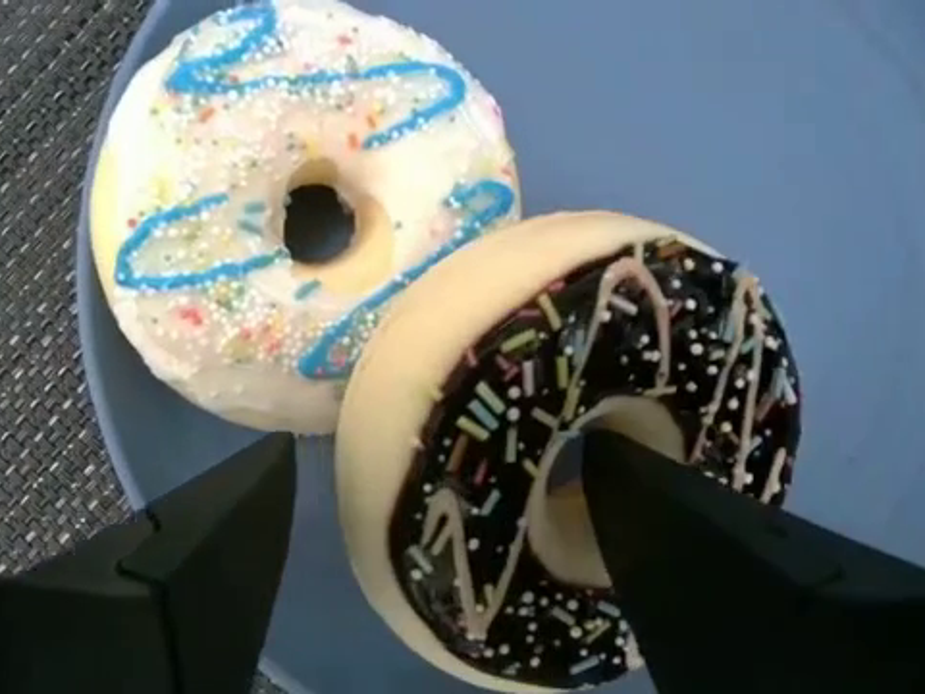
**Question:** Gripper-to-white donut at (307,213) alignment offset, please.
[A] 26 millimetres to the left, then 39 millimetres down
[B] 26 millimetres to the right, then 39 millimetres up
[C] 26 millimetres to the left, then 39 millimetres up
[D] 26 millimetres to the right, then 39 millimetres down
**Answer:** [C] 26 millimetres to the left, then 39 millimetres up

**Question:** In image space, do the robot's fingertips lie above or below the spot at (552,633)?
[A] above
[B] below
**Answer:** [A] above

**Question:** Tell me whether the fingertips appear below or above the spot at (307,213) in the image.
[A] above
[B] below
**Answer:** [B] below

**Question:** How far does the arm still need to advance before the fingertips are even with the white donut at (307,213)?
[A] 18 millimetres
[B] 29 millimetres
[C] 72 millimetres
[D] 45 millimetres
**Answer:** [B] 29 millimetres

